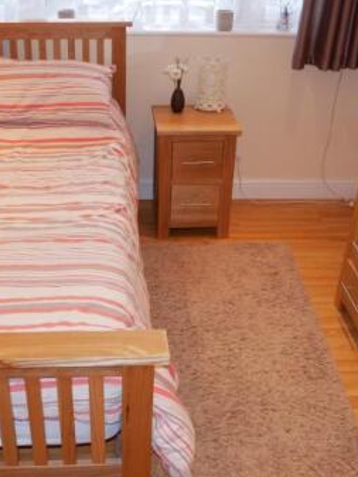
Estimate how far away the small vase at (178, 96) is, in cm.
301.2
